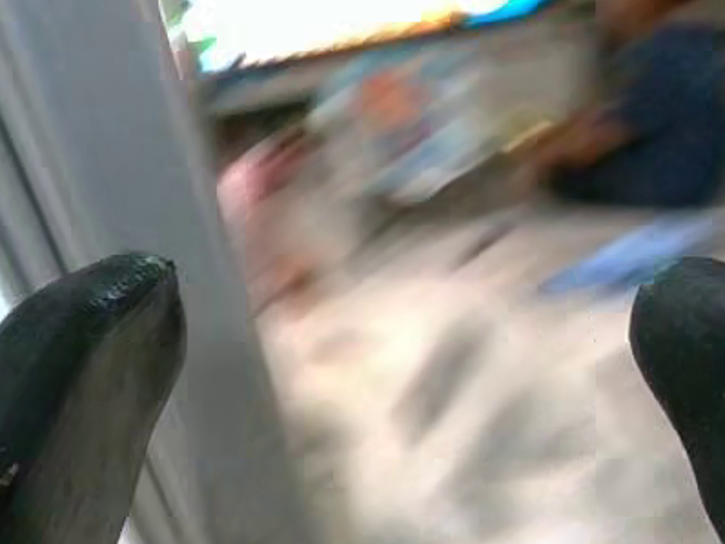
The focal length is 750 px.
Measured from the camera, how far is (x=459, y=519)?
1.043 meters

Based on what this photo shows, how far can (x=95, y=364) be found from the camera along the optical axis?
72 millimetres

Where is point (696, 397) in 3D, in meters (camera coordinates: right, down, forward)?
(0.039, 0.015, 0.086)

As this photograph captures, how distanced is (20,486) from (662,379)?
74 millimetres

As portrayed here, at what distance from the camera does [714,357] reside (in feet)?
0.269

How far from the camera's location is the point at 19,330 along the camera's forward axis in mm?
73

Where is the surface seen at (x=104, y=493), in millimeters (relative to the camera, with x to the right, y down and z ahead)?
(-26, 23, 76)

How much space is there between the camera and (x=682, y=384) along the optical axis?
89 mm

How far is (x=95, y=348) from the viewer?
0.239ft

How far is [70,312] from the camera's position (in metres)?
0.075

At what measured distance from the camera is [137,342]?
0.271 ft

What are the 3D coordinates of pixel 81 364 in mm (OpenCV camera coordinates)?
(-27, 9, 70)

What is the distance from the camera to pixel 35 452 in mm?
62
